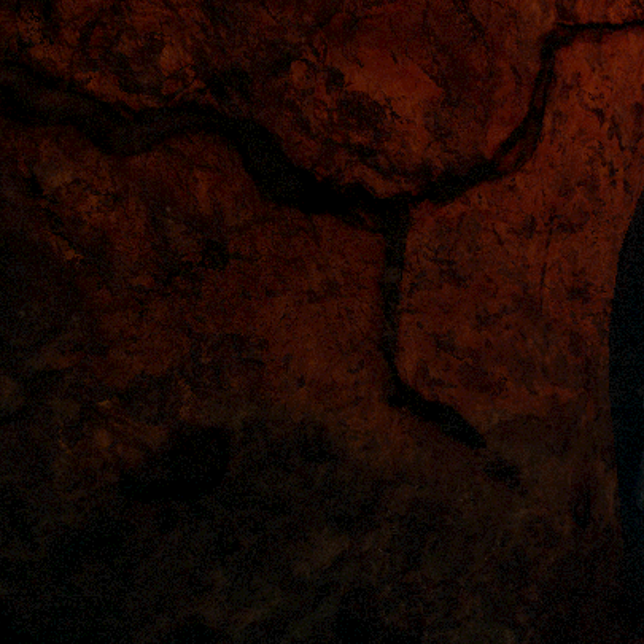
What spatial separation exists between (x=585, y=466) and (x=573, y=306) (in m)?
0.57

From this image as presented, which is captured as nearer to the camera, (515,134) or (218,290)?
(218,290)

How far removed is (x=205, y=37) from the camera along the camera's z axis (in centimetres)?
112

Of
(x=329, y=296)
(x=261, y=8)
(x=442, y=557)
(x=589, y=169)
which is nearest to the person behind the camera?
(x=261, y=8)

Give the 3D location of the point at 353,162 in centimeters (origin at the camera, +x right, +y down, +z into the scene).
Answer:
(8, -46, 146)

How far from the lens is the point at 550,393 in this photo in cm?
187

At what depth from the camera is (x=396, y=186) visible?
153 centimetres

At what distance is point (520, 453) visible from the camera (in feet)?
5.78

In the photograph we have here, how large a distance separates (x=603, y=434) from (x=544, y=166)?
999 millimetres

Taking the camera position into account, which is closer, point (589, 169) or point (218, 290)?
point (218, 290)

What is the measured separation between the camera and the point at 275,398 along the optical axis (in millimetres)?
1428

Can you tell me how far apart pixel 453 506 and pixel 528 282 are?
2.63ft

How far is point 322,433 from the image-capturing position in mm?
1520

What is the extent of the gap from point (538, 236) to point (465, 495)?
3.01 ft

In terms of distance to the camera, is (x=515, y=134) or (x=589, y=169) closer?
(x=515, y=134)

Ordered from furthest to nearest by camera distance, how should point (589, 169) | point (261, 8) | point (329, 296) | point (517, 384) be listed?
point (589, 169) → point (517, 384) → point (329, 296) → point (261, 8)

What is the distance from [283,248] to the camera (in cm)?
138

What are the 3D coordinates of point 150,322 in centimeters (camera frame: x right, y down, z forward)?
(-42, 0, 120)

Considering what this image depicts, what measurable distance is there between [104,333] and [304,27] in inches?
35.5

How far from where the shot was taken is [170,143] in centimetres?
114

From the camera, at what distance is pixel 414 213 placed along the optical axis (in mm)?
1575

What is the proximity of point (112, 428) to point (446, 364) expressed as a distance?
102 cm

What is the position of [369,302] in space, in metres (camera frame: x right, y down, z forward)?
(0.13, -0.06, 1.55)
